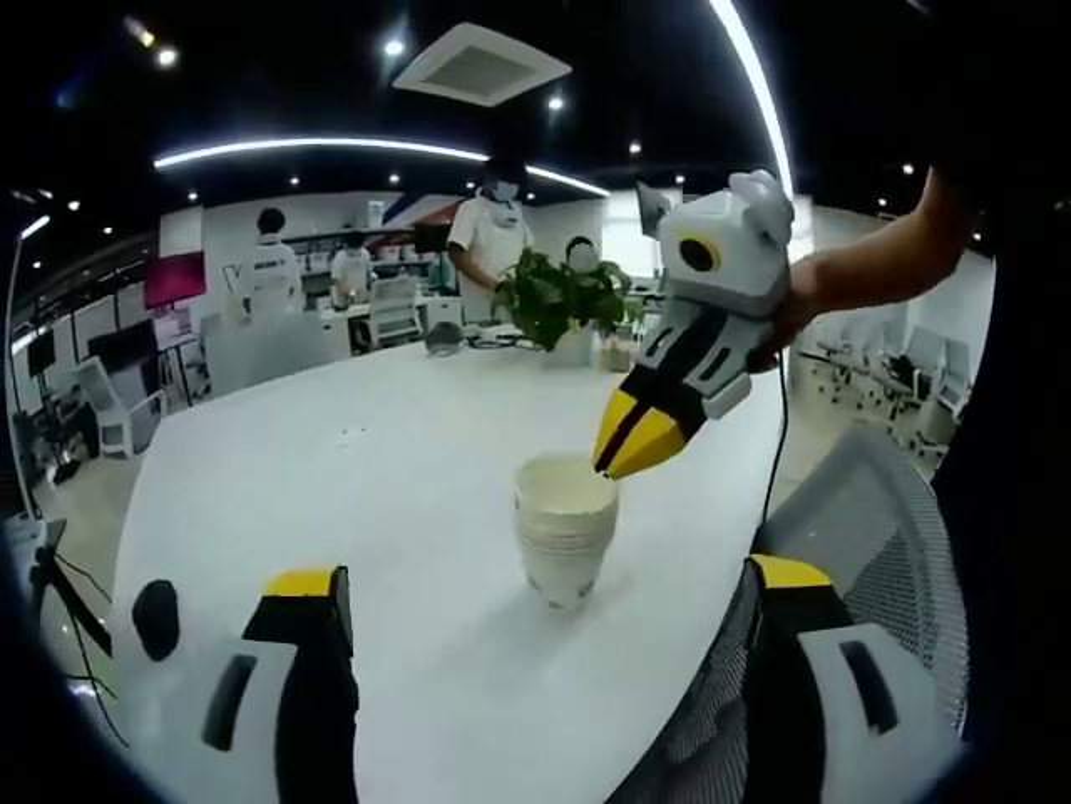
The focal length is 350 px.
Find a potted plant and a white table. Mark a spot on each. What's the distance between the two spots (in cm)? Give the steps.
Potted plant: pixel (561, 293), depth ≈ 82.5 cm
White table: pixel (335, 486), depth ≈ 41.6 cm
Difference in the image plane ≈ 49.8 cm
Depth difference = 82.5 - 41.6 = 40.9 cm
Distance = sqrt(difference in the image plane^2 + depth difference^2) = sqrt(49.8^2 + 40.9^2) = 64.4 cm
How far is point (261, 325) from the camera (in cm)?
85.5
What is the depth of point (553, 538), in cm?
21.2
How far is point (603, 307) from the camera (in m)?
0.859
